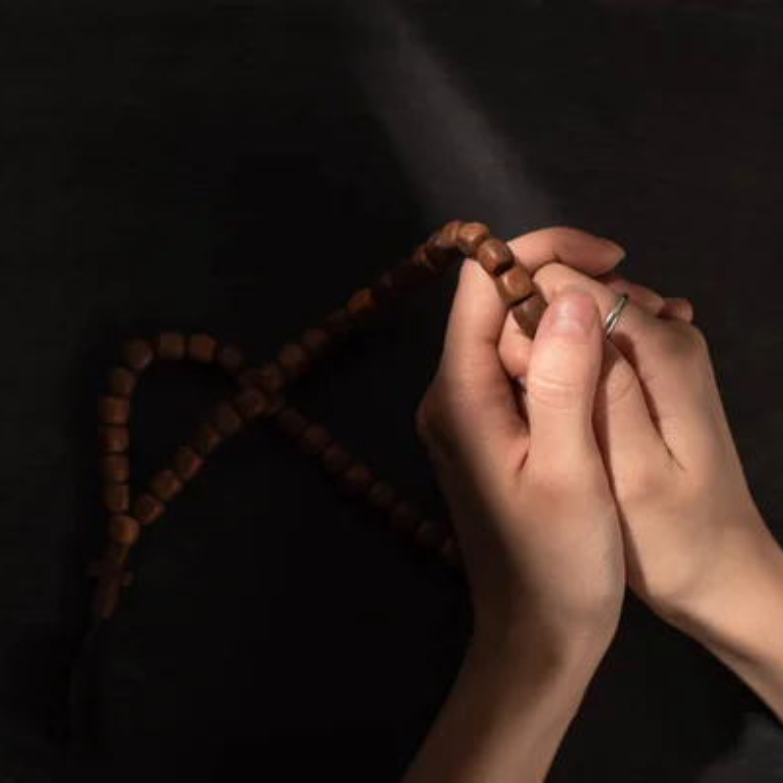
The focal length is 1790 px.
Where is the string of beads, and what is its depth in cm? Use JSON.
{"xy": [275, 402], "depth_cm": 54.9}
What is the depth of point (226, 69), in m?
0.57
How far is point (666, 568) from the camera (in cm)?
52.3
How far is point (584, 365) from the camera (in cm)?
48.3
